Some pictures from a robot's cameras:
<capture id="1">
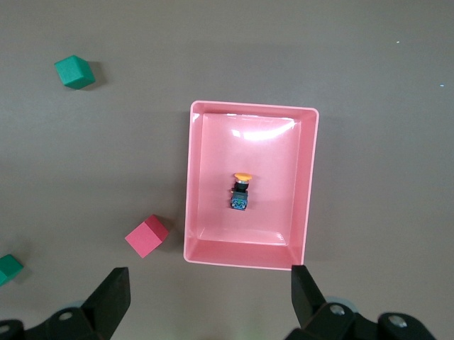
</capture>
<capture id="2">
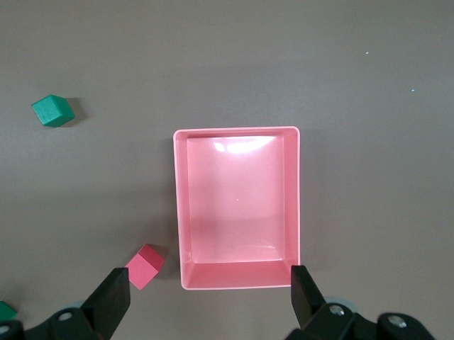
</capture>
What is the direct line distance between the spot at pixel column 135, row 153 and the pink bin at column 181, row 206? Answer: Roughly 17.4cm.
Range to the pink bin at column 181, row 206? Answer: Roughly 55.4cm.
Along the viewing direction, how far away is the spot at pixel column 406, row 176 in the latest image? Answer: Roughly 62.6cm.
